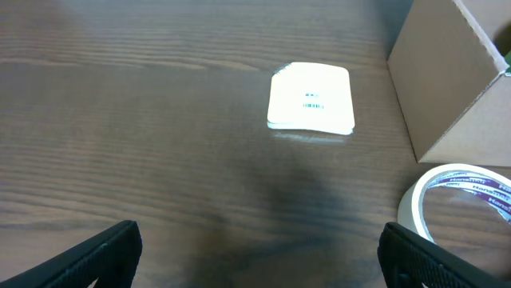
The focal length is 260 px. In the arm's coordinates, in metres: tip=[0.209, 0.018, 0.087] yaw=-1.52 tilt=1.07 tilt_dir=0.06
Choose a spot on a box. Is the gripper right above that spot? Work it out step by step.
Box: pixel (448, 65)
Where the gripper would land: (259, 277)
Gap right in the picture ≈ 0.134 m
Gap up in the picture ≈ 0.122 m
Picture right, in the arm's axes = (cos(yaw), sin(yaw)) = (cos(-1.52), sin(-1.52)) = (0.051, -0.999)
Picture up, in the arm's axes = (-sin(yaw), cos(yaw)) = (0.999, 0.051)
Move = gap right × picture right + gap up × picture up = 0.134 × (0.051, -0.999) + 0.122 × (0.999, 0.051) = (0.129, -0.128) m
Target = tip + move = (0.209, 0.018) + (0.129, -0.128) = (0.338, -0.110) m
Distance to move = √(0.129² + (-0.128)²) = 0.182 m
Lined up (within 0.02 m)? 0.182 ≥ 0.02, so no
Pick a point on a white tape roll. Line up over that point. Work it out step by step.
White tape roll: pixel (471, 178)
Where the gripper would land: (259, 277)
Gap right in the picture ≈ 0.159 m
Gap up in the picture ≈ 0.063 m
Picture right, in the arm's axes = (cos(yaw), sin(yaw)) = (cos(-1.52), sin(-1.52)) = (0.051, -0.999)
Picture up, in the arm's axes = (-sin(yaw), cos(yaw)) = (0.999, 0.051)
Move = gap right × picture right + gap up × picture up = 0.159 × (0.051, -0.999) + 0.063 × (0.999, 0.051) = (0.071, -0.156) m
Target = tip + move = (0.209, 0.018) + (0.071, -0.156) = (0.280, -0.138) m
Distance to move = √(0.071² + (-0.156)²) = 0.171 m
Lined up to begin with (within 0.02 m)? 0.171 ≥ 0.02, so no
